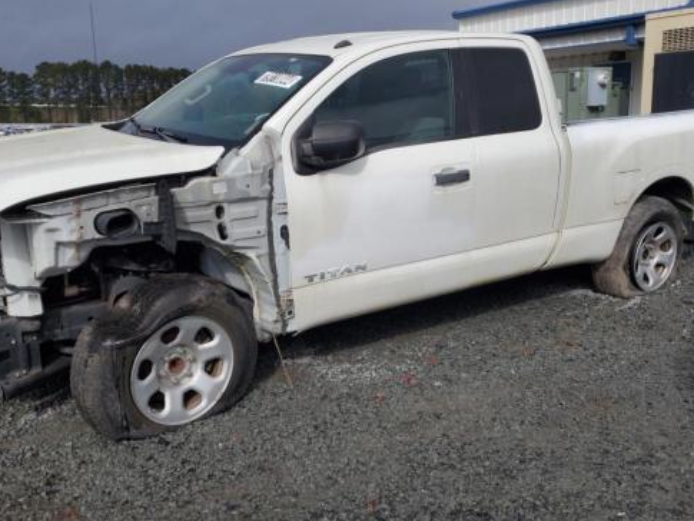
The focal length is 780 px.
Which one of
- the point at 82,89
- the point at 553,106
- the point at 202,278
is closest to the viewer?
the point at 202,278

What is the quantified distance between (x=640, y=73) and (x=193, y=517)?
57.1ft

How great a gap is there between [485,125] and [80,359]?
277 centimetres

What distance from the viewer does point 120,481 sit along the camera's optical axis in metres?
3.53

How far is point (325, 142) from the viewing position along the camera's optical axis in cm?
399

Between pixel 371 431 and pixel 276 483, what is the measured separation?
657 millimetres

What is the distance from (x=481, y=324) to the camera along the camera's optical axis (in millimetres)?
5646

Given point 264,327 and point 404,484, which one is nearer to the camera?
point 404,484

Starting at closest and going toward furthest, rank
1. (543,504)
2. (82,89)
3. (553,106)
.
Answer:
(543,504) → (553,106) → (82,89)

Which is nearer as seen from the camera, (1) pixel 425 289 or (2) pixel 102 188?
(2) pixel 102 188

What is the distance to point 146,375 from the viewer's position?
3.85 meters

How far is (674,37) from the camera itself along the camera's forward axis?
12.7 meters

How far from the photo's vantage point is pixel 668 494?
11.0 feet

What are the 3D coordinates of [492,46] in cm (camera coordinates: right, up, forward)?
(94, 138, 506)

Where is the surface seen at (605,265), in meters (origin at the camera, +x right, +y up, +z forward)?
(1.99, -0.04, 6.05)

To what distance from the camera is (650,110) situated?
519 inches

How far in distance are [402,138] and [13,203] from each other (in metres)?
2.18

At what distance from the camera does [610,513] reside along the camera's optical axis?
3218 mm

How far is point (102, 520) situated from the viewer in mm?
3238

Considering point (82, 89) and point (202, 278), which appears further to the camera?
point (82, 89)

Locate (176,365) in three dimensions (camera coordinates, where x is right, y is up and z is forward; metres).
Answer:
(-0.86, -0.53, 3.96)

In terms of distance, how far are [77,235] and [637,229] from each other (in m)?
4.15

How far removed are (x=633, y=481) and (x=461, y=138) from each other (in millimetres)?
2221
